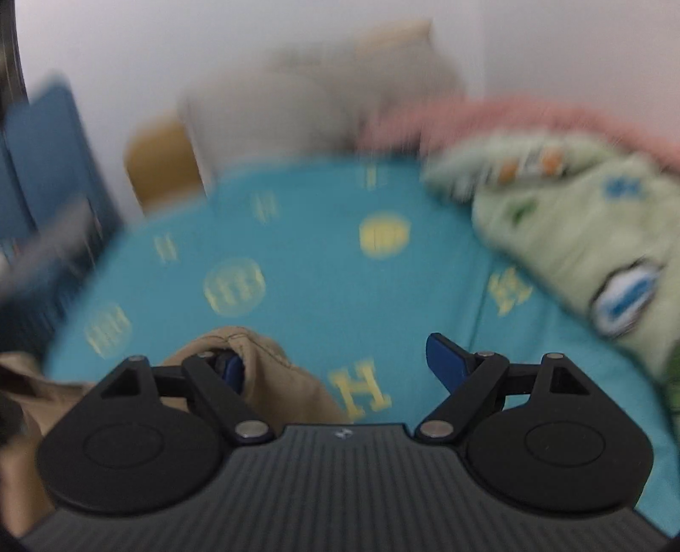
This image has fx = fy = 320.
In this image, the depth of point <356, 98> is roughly six hundred five millimetres.
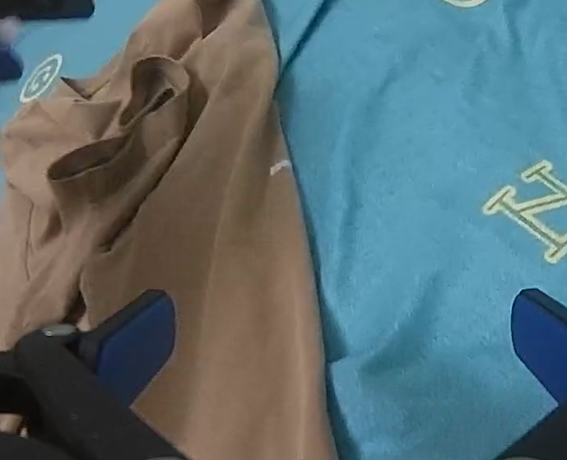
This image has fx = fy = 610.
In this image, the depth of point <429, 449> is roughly one hundred ninety millimetres.
